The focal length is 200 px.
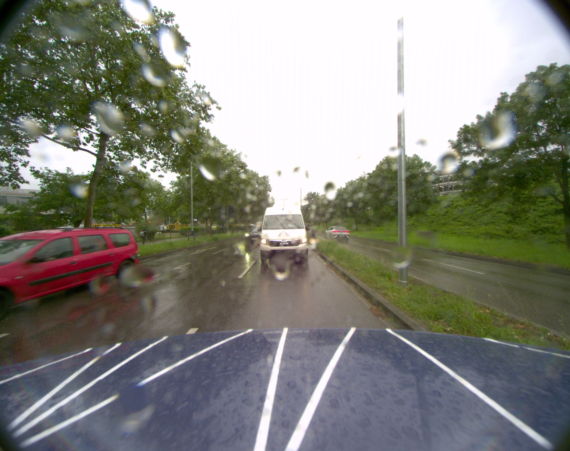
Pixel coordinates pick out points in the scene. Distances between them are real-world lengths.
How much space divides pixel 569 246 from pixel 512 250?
6.41 feet

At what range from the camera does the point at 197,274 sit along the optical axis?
23.6 ft

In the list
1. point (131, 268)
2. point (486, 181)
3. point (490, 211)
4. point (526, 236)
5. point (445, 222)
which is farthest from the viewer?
point (445, 222)

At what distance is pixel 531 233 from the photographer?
1422cm

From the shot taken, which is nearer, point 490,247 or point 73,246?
point 73,246

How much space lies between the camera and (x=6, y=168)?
8356 millimetres

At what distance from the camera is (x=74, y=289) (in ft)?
15.6

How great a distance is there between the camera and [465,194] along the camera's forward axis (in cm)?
1217

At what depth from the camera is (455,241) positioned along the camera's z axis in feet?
52.3

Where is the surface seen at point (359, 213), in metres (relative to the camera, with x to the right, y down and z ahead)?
(13.67, -2.61, 37.12)

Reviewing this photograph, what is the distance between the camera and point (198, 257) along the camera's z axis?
11495mm

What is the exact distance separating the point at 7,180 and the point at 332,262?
14084 mm

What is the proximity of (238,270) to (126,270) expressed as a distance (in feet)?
11.4

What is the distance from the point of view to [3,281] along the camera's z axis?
3.59m

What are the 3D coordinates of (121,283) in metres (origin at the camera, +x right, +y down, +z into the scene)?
(-4.98, 1.70, 6.07)

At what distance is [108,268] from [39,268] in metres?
1.73

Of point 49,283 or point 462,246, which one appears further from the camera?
point 462,246

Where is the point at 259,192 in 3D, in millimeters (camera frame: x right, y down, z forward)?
(-6224, -8252, 47178)

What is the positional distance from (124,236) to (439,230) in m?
26.8

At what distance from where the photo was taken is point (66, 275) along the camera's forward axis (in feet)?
15.0

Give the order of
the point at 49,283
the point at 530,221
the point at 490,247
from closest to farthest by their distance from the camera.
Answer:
the point at 49,283
the point at 490,247
the point at 530,221

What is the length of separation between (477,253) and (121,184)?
2212cm

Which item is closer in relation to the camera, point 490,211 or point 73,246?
point 73,246
